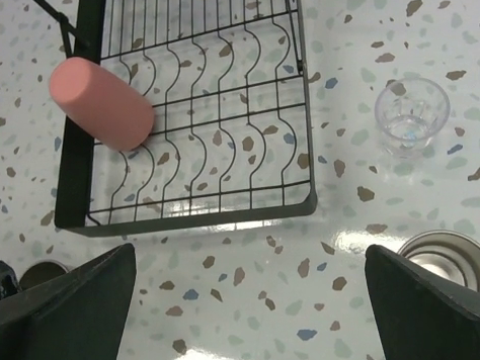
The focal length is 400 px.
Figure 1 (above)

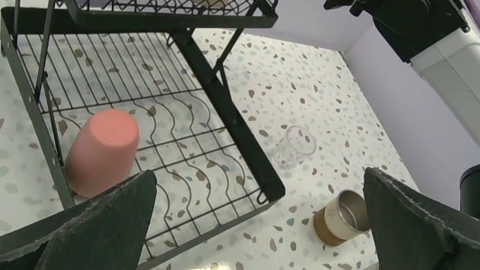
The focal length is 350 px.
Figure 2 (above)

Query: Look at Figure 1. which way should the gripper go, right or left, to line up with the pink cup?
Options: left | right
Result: left
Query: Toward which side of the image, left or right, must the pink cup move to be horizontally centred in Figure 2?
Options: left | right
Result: right
